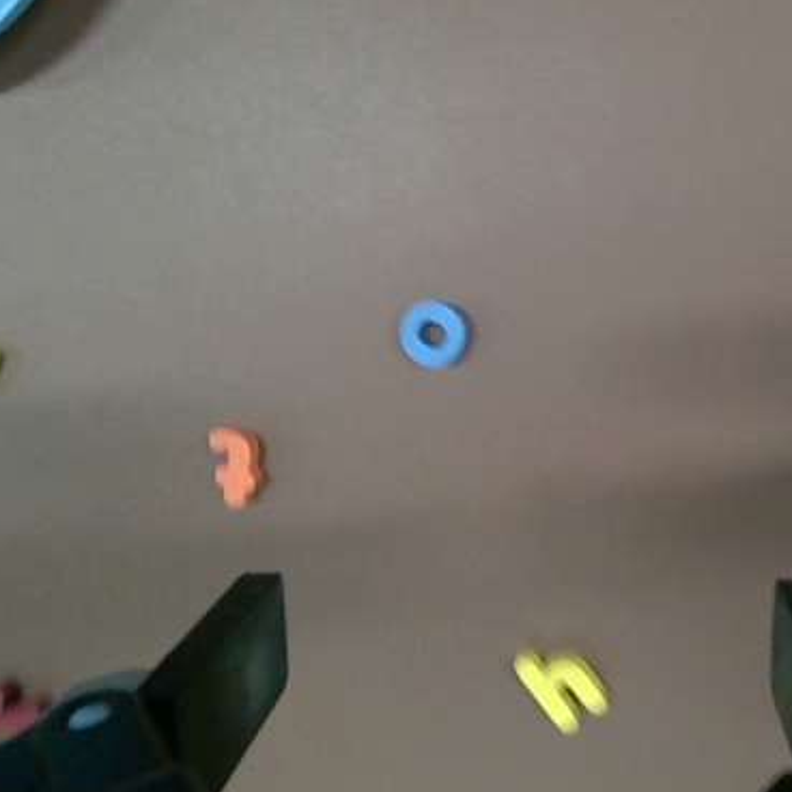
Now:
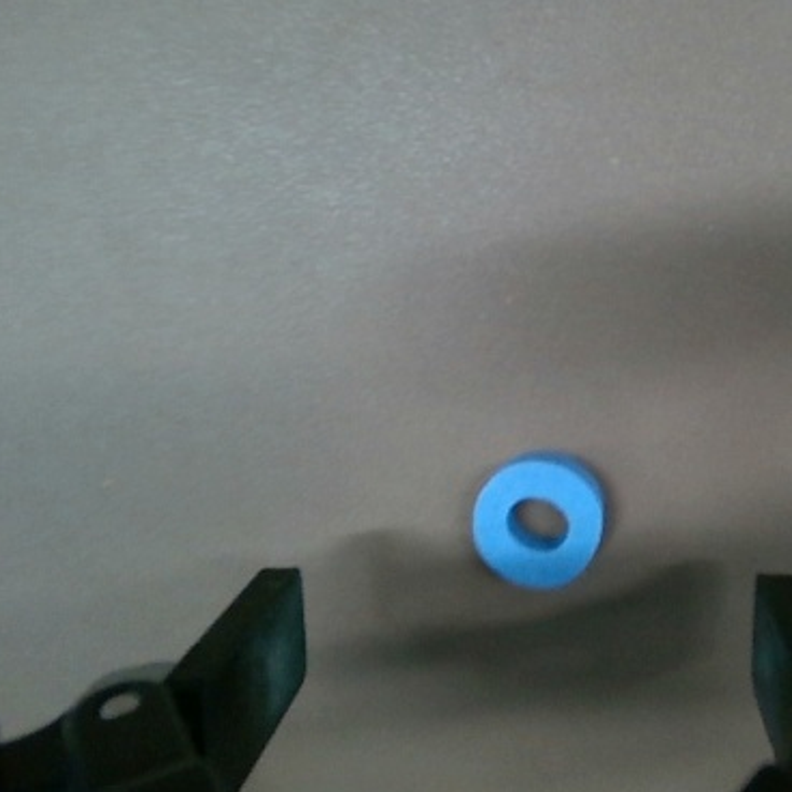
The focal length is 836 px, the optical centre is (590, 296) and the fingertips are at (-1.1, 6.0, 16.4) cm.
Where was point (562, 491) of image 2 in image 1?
[446, 320]
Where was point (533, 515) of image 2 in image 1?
[431, 331]
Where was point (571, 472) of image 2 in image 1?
[452, 312]
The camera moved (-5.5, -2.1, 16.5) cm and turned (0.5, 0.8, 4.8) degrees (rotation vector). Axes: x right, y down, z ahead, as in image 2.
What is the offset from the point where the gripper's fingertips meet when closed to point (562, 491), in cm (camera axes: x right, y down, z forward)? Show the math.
In image 1: (446, 320)
Lens distortion: small
With the camera's turn undone = (446, 320) rotated by (-0.5, -0.8, -4.8) degrees = (437, 340)
Parallax in y = 340 - 491 = -151 px
Pixels from centre = 340 - 296 = 44 px
Depth = (focal length · move down - pixels from centre · move ahead) / parallax = (836 · (-2.1) - 44 · 16.5) / (-151) = (-1755.6 - 726) / (-151) = -2481.6 / (-151) = 16.4 cm
Right of the camera = (x - centre x) · depth / focal length = (562 - 590) · 16.4 / 836 = -0.5 cm
Down from the camera = (y - centre y) · depth / focal length = (491 - 296) · 16.4 / 836 = 3.8 cm
Offset = (right, down, depth) - fingertips = (-0.5, 3.8, 16.4) - (-1.1, 6.0, 16.4) = (0.6, -2.2, 0.0) cm
If I closed now, would that point be between the fingertips? no
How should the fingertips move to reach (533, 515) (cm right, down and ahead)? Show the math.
In image 1: (431, 331)
Lens distortion: small
With the camera's turn undone = (431, 331) rotated by (-0.5, -0.8, -4.8) degrees = (423, 352)
Parallax in y = 352 - 515 = -163 px
Pixels from centre = 352 - 296 = 56 px
Depth = (focal length · move down - pixels from centre · move ahead) / parallax = (836 · (-2.1) - 56 · 16.5) / (-163) = (-1755.6 - 924) / (-163) = -2679.6 / (-163) = 16.4 cm
Right of the camera = (x - centre x) · depth / focal length = (533 - 590) · 16.4 / 836 = -1.1 cm
Down from the camera = (y - centre y) · depth / focal length = (515 - 296) · 16.4 / 836 = 4.3 cm
Offset = (right, down, depth) - fingertips = (-1.1, 4.3, 16.4) - (-1.1, 6.0, 16.4) = (0.0, -1.7, 0.0) cm
If I closed now, would that point be between the fingertips? maybe
